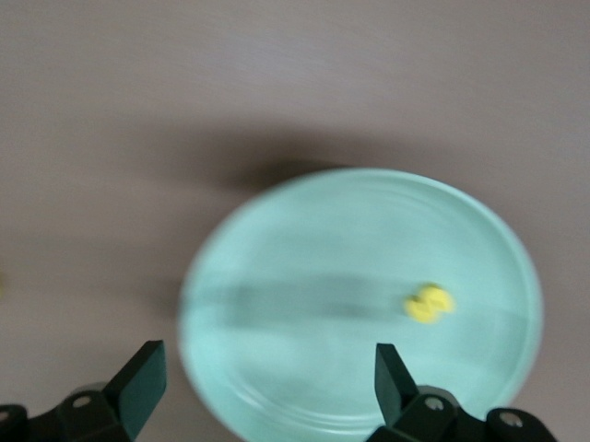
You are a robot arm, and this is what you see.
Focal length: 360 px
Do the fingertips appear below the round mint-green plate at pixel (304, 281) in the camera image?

Yes.

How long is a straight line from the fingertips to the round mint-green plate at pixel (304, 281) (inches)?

It's 2.1in.

